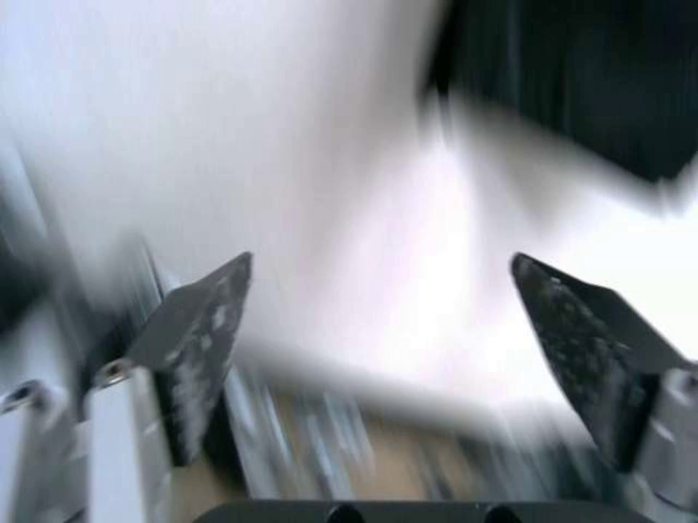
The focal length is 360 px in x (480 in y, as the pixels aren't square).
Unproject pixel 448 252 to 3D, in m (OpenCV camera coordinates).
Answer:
(0.122, -0.010, 0.430)

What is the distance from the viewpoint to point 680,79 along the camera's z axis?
269 millimetres

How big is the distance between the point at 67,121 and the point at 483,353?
54.7cm

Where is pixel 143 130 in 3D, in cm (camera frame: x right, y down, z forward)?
(-21.9, -10.8, 38.0)

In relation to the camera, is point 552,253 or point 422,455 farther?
point 422,455

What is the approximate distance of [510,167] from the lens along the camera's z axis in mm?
383

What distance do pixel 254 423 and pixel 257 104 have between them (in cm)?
25.2

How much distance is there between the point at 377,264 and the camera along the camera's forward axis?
1.444ft

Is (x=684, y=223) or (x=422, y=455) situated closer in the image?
(x=684, y=223)

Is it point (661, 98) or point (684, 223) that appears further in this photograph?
point (684, 223)

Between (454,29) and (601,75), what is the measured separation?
0.480 ft

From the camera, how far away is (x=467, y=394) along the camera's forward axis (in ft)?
1.747

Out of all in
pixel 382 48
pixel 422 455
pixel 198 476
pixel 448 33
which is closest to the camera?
pixel 448 33

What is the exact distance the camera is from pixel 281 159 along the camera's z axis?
0.388 m

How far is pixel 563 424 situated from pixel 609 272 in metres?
0.221

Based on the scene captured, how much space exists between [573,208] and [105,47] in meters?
0.510

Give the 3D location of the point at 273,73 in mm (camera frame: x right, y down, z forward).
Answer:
(-73, -141, 351)

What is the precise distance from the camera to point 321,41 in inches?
13.27

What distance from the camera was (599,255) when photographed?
16.64 inches

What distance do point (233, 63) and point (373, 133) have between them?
148 millimetres

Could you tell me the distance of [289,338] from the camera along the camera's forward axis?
1.624ft

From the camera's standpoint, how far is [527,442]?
1.879 feet

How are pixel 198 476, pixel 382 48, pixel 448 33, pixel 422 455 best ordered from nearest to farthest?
pixel 448 33, pixel 382 48, pixel 198 476, pixel 422 455
